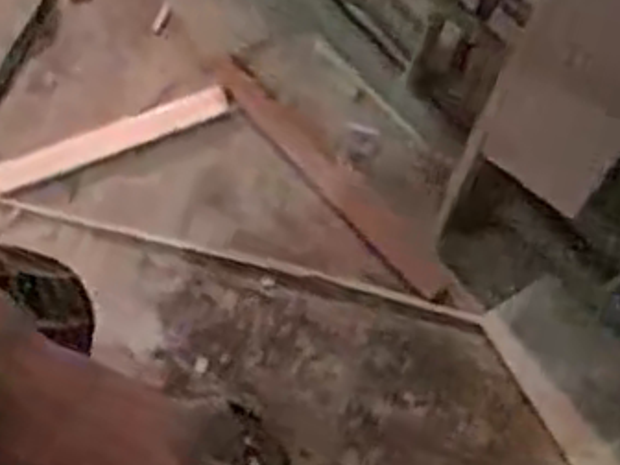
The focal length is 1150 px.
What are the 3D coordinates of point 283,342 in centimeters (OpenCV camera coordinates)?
(-3.2, 13.4, 141.5)

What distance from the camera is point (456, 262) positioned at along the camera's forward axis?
1.39 metres

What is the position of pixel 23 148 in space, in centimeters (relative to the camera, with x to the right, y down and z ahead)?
(-35.6, -10.5, 146.9)

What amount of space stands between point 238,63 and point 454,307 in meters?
0.42

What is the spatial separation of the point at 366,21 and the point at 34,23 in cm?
47.6

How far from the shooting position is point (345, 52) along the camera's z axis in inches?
57.76

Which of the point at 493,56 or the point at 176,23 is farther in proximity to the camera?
the point at 176,23

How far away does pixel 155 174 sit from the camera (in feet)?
4.78

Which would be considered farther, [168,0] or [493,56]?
[168,0]

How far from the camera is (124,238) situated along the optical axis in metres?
1.46

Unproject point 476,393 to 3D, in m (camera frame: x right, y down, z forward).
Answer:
(0.200, 0.194, 1.375)

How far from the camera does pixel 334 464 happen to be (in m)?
1.39

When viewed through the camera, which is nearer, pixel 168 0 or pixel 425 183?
pixel 425 183

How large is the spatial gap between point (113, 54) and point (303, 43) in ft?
0.87

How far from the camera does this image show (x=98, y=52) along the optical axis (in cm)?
157.0

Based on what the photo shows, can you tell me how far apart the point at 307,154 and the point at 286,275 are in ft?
0.52

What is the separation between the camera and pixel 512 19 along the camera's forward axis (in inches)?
51.91

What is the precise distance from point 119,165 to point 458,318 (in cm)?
46.6

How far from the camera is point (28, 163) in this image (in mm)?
1467

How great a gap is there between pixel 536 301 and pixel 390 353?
18.7cm

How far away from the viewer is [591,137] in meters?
1.28
